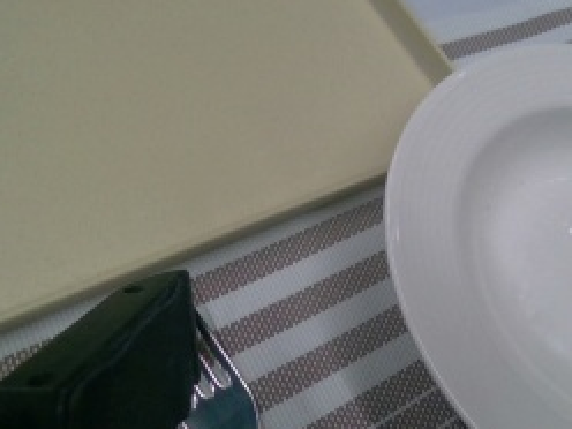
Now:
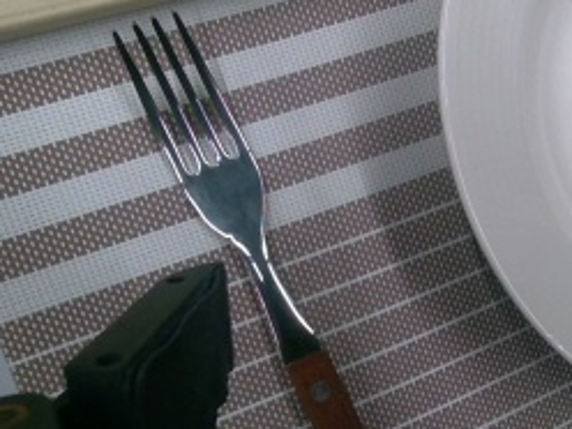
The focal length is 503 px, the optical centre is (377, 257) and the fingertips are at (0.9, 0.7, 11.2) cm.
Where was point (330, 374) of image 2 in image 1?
out of view
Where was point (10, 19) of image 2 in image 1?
[30, 305]
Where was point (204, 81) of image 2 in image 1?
[195, 325]
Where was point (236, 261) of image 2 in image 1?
out of view
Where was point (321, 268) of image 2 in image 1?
out of view
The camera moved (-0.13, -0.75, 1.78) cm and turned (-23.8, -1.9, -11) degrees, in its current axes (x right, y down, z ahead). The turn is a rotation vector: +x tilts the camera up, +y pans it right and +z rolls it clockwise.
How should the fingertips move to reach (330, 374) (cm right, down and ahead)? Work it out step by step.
Same point in image 1: out of view, so can't triangulate
Estimated depth ~ 15.6 cm
Right of the camera = (x - centre x) * depth / focal length = (330 - 377) * 15.6 / 503 = -1.5 cm
Down from the camera = (y - centre y) * depth / focal length = (374 - 257) * 15.6 / 503 = 3.6 cm
Offset = (right, down, depth) - fingertips = (-1.5, 3.6, 15.6) - (0.9, 0.7, 11.2) = (-2.4, 2.9, 4.4) cm
Is that point where the fingertips would close? no
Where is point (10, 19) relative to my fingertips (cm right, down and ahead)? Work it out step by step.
Same point in image 1: (30, 305)
Lens distortion: small
With the camera's turn undone = (30, 305) rotated by (23.8, 1.9, 11) degrees = (47, 21)
Disparity in x = 47 - 10 = 37 px
Pixels from centre = 47 - 377 = -330 px
Depth = (focal length * move right - pixels from centre * move ahead) / disparity = (503 * (-0.13) - (-330) * 1.78) / 37 = (-65.39 - (-587.4)) / 37 = 522.01 / 37 = 14.1 cm
Right of the camera ~ -10.4 cm
Down from the camera ~ -6.8 cm
Offset = (right, down, depth) - fingertips = (-10.4, -6.8, 14.1) - (0.9, 0.7, 11.2) = (-11.3, -7.5, 2.9) cm
Is that point where the fingertips would close? no
